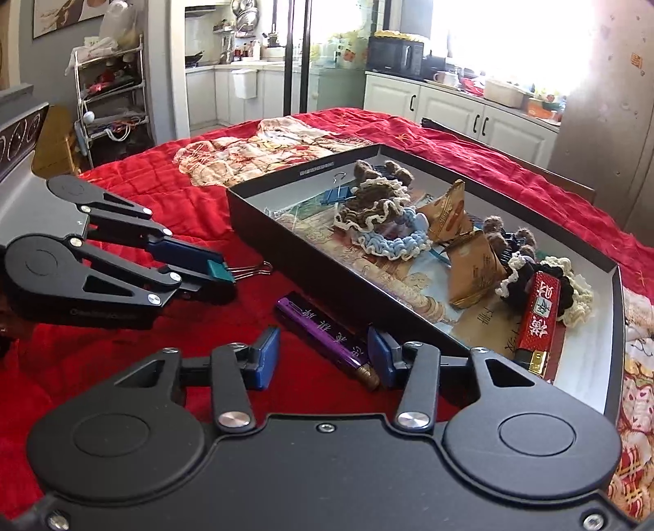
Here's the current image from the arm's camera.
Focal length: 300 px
How far is the purple lighter at pixel (327, 335) from where the picture was taken (centimetres)? Use a full sentence. The purple lighter at pixel (327, 335) sits 17.2 centimeters from the camera.
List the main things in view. Two black grippers, a black-edged tray, scrunchies, brown paper pieces, a red item with gold markings, a purple tube, a red cloth, white cabinets, a microwave and a wire rack.
In this photo, does pixel (224, 117) lie less than 220 centimeters from the point the shot was taken from? No
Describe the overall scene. A table covered with a quilted red cloth holds a shallow black-sided tray of scrunchies, brown paper pieces and a red item with gold markings, with a purple tube beside it. Black gripper parts fill the bottom of the view, and another gripper reaches in from the left holding something metallic. Behind the table are white kitchen cabinets, a counter with a microwave and a wire shelf rack.
Find the distance between pixel (323, 409) and the camera. (Unit: centimetres) Use a full sentence. From the viewpoint of this photo, pixel (323, 409) is 14.3 centimeters away.
Of pixel (493, 161) and pixel (96, 205), which has the smaller depth? Use a full sentence. Pixel (493, 161) and pixel (96, 205) differ in depth, and the closer of them is pixel (96, 205).
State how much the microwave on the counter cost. Can't tell from the photo.
